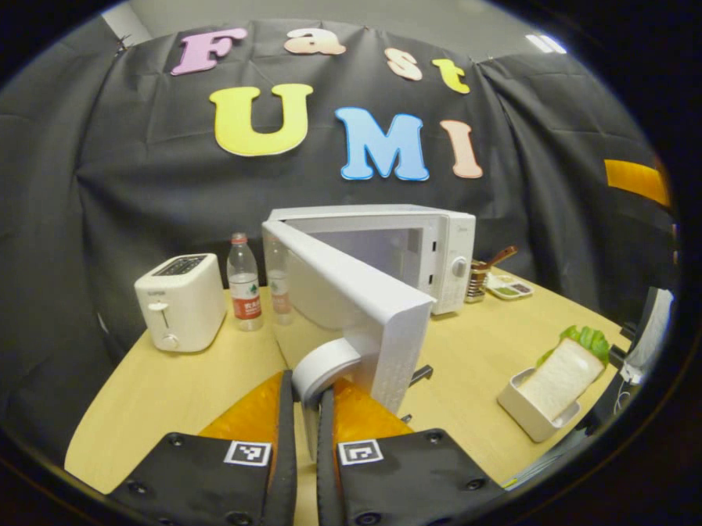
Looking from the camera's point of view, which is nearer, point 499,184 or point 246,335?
point 246,335

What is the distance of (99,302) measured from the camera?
525 mm

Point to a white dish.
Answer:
(528,408)

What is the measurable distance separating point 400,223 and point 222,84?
2.623 feet

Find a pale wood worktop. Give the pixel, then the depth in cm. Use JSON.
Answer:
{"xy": [180, 381], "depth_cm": 31.6}

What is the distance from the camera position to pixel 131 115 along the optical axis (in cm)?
44.4

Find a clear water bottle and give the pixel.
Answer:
(244,283)

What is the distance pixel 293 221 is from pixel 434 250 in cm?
31.4

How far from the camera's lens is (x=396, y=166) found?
859 mm

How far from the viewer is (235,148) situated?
639 mm

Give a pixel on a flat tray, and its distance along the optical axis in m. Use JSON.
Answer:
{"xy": [509, 290], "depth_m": 0.709}

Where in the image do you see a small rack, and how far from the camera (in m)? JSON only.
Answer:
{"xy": [478, 280], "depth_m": 0.647}

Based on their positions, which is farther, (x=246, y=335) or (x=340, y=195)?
(x=340, y=195)

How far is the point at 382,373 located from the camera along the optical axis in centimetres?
12.0

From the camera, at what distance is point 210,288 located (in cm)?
47.5

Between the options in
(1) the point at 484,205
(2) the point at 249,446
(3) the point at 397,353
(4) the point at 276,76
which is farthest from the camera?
(1) the point at 484,205

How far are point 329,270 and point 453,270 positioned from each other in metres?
0.453

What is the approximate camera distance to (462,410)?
11.53 inches

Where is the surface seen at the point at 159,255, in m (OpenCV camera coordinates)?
(-0.601, -0.025, 0.623)

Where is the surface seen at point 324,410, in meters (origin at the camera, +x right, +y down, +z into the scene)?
(-0.009, 0.077, 0.096)

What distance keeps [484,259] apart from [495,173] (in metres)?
0.480

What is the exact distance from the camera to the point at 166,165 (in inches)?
21.82

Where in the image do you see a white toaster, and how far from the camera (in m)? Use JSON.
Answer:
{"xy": [180, 302], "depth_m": 0.365}
